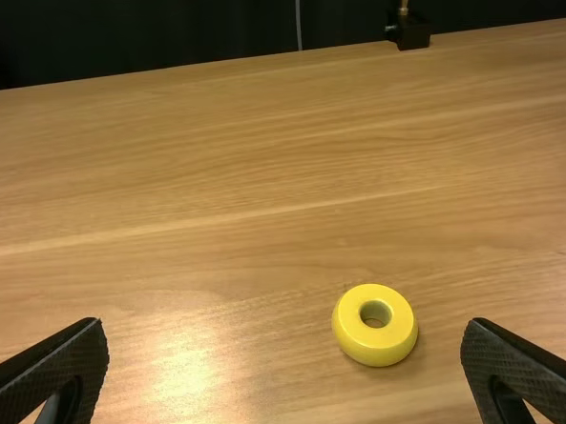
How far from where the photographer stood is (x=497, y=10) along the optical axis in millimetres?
602

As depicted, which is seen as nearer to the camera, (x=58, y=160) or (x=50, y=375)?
(x=50, y=375)

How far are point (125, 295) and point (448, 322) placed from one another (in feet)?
0.698

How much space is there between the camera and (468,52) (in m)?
0.527

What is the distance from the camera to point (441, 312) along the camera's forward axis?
23.3 centimetres

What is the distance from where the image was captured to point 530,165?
0.335m

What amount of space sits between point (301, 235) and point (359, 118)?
18.7cm

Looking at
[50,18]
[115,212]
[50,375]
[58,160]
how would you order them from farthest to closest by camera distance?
[50,18], [58,160], [115,212], [50,375]

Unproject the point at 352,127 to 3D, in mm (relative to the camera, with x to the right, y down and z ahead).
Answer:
(74, -91, 401)

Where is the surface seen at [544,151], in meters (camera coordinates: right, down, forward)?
(0.244, -0.057, 0.349)

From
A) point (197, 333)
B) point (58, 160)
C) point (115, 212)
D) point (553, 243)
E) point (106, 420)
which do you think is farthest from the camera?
point (58, 160)

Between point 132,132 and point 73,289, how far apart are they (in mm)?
219

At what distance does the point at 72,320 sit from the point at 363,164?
26.8 centimetres

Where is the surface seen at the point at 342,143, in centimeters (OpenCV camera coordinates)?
(6.0, -7.0, 38.0)

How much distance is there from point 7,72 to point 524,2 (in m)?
0.822

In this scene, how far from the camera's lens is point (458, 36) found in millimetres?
576

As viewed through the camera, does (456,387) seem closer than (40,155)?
Yes

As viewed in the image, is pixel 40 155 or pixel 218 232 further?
pixel 40 155

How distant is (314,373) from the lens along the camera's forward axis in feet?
0.691

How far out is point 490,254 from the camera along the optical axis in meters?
0.264

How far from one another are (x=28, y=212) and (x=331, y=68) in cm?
40.6

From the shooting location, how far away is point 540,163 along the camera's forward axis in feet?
1.098

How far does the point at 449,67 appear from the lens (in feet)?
1.631
